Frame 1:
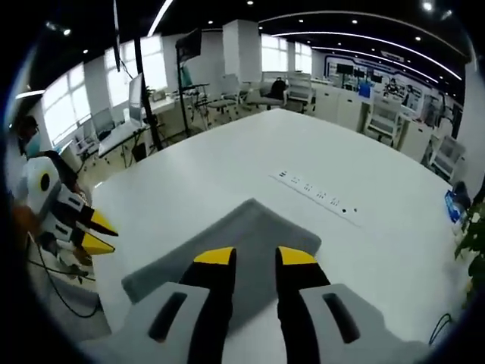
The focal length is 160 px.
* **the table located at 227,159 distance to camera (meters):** 0.537
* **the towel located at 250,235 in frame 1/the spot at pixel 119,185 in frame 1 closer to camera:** towel located at 250,235 in frame 1
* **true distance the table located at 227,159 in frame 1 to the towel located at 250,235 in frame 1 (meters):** 0.299
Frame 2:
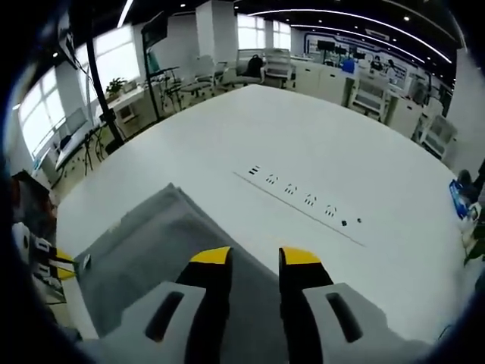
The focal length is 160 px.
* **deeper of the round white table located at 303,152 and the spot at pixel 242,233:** round white table located at 303,152
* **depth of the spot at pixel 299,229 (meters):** 0.235
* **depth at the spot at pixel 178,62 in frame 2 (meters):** 3.126
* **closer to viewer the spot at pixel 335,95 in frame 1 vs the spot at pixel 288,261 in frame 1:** spot at pixel 288,261 in frame 1
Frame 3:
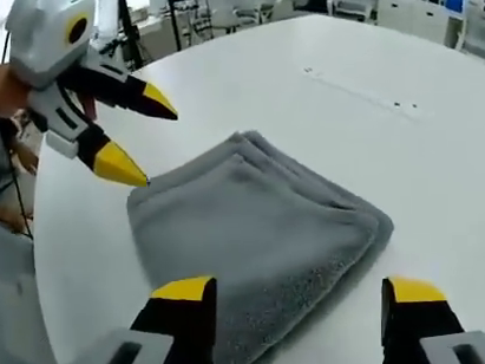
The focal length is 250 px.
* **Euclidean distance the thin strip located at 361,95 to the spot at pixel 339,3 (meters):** 2.724
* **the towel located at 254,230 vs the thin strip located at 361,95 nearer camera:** towel
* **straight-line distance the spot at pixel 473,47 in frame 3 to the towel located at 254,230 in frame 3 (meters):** 2.627
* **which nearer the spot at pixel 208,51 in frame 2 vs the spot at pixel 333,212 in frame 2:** spot at pixel 333,212 in frame 2
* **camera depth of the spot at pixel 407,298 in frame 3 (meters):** 0.071
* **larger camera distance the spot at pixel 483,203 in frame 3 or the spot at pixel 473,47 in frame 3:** spot at pixel 473,47 in frame 3
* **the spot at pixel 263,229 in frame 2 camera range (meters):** 0.239
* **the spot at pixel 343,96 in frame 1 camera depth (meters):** 1.965
